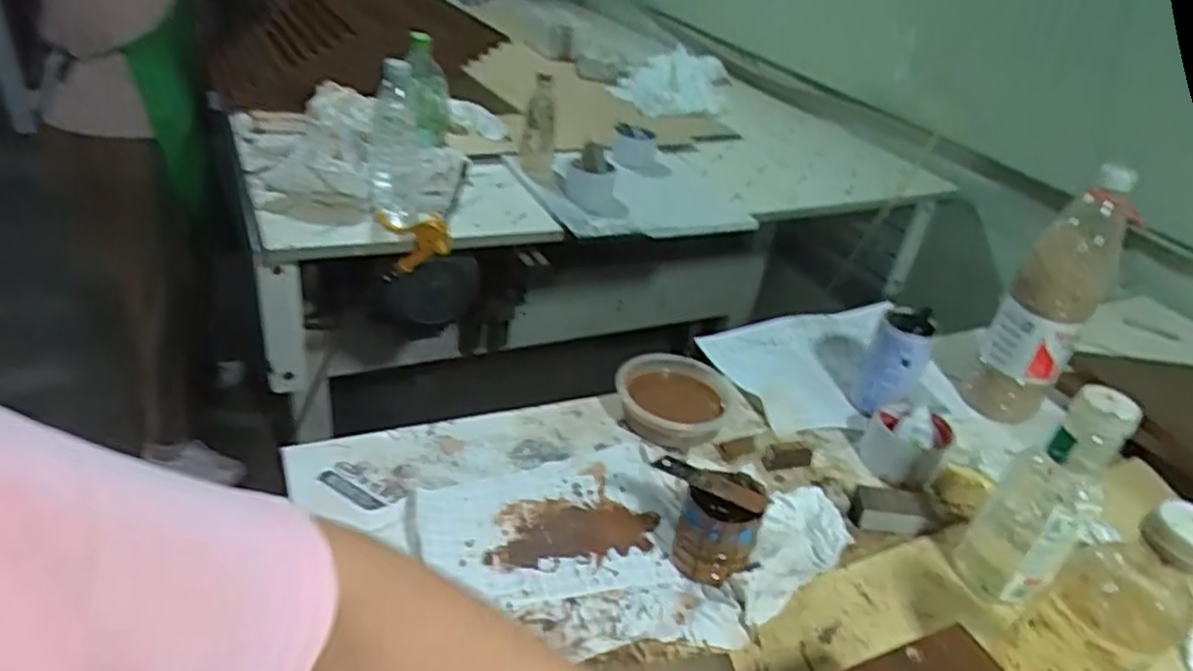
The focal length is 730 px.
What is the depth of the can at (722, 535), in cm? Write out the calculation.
Endpoints: (717, 472), (717, 586)
Physical size ≈ 9.6 cm
Size in the image = 586 - 472 = 114 px
Depth = focal length × physical size / size in the image = 730 × 9.6 / 114 = 61.5 cm
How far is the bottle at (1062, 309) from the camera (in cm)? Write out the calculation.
Endpoints: (1131, 167), (987, 419)
Physical size ≈ 33.1 cm
Size in the image = √((1131 - 987)² + (419 - 167)²) = 290 px
Depth = focal length × physical size / size in the image = 730 × 33.1 / 290 = 83.3 cm
